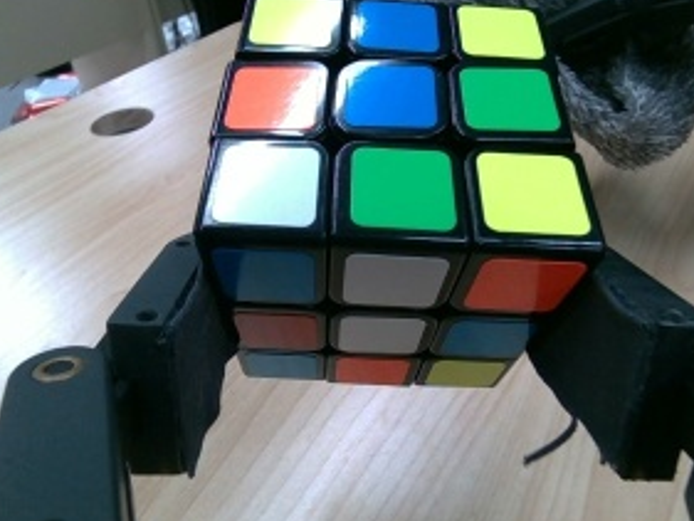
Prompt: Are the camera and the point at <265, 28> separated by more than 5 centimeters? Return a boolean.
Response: true

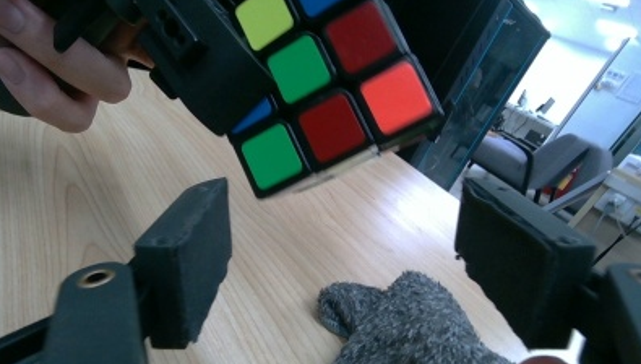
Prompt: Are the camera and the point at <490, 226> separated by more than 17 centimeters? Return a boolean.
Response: false

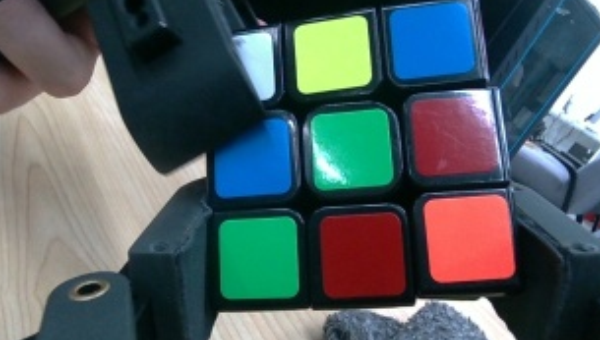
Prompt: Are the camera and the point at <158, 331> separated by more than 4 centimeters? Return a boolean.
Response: true

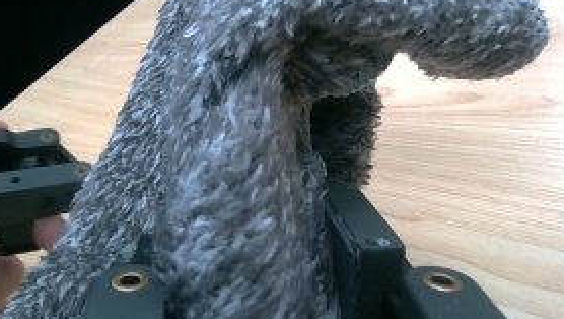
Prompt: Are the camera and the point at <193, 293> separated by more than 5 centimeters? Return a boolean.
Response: true

